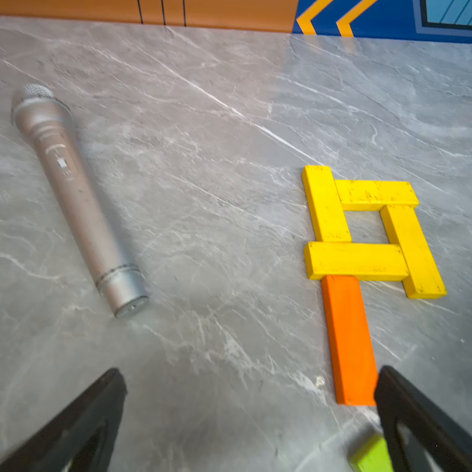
### Tell me how wide the orange bar at (347, 340) is.
(a) 0.02 m (b) 0.03 m
b

### the depth at the orange bar at (347, 340)?
(a) 0.79 m (b) 1.56 m (c) 0.20 m (d) 0.40 m
c

### The orange bar at (347, 340) and the green bar at (369, 454): distance?
(a) 0.07 m (b) 0.11 m
a

### At what distance from the camera does the microphone appear?
(a) 0.07 m (b) 0.21 m (c) 0.12 m
b

